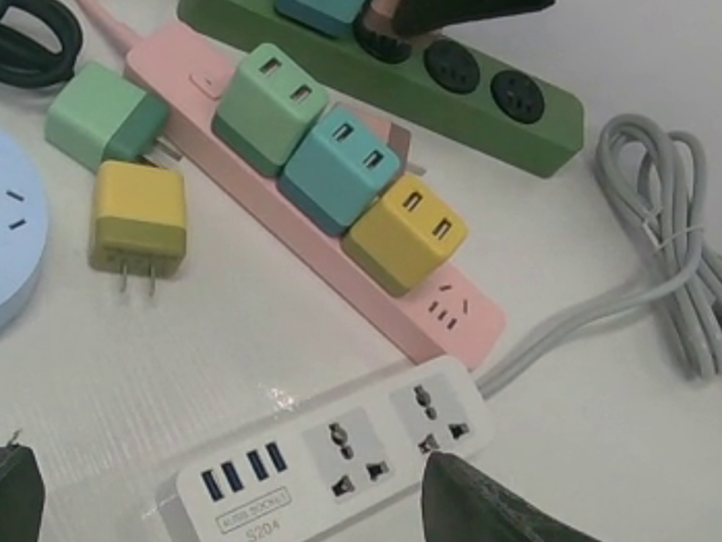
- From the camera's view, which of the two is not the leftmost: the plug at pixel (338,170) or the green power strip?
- the green power strip
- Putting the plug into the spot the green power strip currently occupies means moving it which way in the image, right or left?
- right
